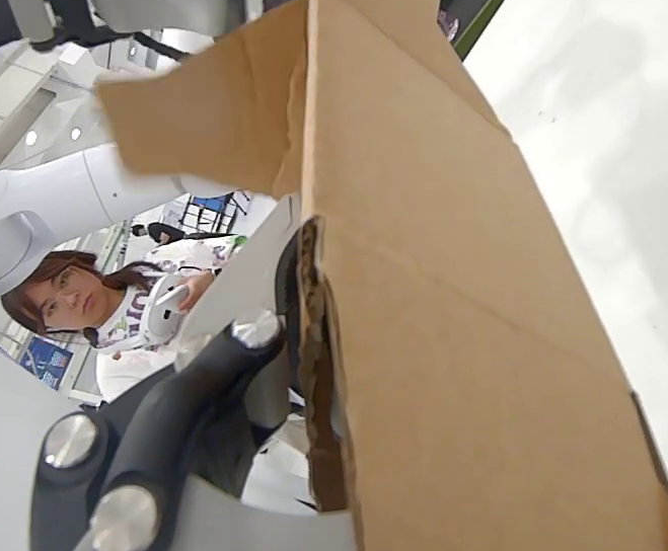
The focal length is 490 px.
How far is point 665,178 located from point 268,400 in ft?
0.958

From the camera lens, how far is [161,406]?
75 millimetres

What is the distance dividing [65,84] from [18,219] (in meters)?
6.042

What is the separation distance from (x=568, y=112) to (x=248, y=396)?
37.9 centimetres

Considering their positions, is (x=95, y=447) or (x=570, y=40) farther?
(x=570, y=40)

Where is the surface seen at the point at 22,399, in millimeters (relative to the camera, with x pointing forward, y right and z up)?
(426, -266, -106)

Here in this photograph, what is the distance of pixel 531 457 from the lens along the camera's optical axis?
0.074 m

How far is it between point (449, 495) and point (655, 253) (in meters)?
0.275

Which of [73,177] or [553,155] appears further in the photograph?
[73,177]

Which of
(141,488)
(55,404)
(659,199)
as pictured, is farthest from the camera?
(55,404)

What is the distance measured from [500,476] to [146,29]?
194mm

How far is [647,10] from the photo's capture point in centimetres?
30.0

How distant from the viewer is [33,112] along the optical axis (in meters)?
5.136

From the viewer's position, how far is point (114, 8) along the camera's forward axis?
171 mm

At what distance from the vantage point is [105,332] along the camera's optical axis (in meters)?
1.106

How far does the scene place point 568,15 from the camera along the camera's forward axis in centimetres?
38.1

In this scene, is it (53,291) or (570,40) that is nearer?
(570,40)

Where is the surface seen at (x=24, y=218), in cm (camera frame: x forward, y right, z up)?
(49.8, -32.7, 6.0)

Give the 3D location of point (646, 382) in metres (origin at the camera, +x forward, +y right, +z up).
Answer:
(0.270, 0.171, -0.059)

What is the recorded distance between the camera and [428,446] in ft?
0.218

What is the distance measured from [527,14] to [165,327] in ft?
2.970

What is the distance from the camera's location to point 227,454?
8.2 centimetres

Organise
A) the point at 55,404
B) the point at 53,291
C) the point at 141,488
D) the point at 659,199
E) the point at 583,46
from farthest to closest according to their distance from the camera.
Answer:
1. the point at 53,291
2. the point at 55,404
3. the point at 583,46
4. the point at 659,199
5. the point at 141,488
